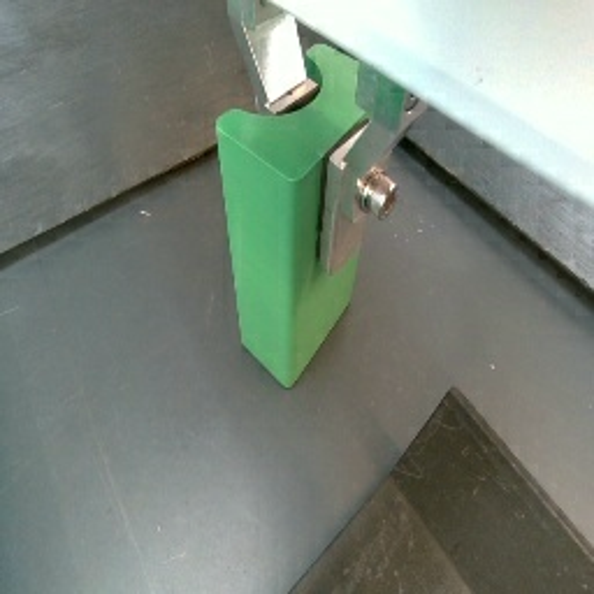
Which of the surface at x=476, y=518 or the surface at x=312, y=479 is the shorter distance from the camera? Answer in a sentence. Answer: The surface at x=476, y=518 sits closer.
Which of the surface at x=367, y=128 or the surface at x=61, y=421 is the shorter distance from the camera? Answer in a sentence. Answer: The surface at x=367, y=128 sits closer.
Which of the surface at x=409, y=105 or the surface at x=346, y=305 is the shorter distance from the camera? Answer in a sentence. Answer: The surface at x=409, y=105 sits closer.
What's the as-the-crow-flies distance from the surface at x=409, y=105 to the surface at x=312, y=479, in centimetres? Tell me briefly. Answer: Roughly 12.3 cm.
